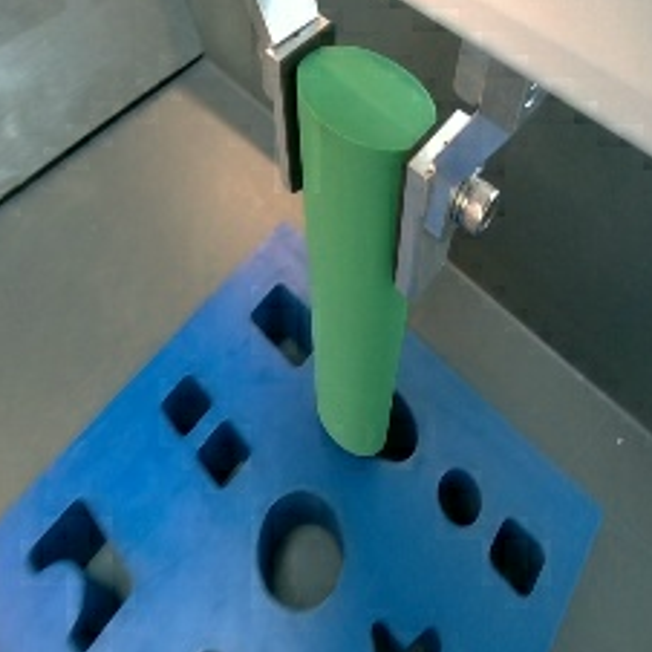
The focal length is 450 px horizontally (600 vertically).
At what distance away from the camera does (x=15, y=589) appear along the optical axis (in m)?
0.216

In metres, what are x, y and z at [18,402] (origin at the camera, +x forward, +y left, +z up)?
(0.311, 0.210, -0.039)

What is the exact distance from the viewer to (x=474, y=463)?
0.236 metres

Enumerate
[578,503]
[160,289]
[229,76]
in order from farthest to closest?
[229,76]
[160,289]
[578,503]

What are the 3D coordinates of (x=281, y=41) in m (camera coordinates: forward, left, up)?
(0.122, 0.012, 0.059)

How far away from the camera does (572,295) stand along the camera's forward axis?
0.956 ft

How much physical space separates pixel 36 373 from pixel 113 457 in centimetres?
12.3

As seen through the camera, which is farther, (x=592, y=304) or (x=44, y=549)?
(x=592, y=304)

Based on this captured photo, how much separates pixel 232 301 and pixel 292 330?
0.162 feet

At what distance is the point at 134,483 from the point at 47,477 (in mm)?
46

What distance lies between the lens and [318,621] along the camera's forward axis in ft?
0.680

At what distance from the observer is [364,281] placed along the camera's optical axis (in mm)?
137

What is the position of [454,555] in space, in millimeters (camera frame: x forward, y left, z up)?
(217, -62, -83)

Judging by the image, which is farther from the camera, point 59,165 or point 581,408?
point 59,165

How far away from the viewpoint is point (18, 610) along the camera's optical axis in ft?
0.697

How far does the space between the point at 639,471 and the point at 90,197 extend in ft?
1.454

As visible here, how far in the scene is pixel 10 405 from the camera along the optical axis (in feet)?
1.017

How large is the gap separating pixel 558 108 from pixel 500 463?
0.495 ft

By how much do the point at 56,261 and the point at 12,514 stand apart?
0.181 m

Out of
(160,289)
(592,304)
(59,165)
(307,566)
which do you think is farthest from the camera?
(59,165)

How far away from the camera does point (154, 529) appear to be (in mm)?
226

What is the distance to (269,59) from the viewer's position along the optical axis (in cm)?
12.1
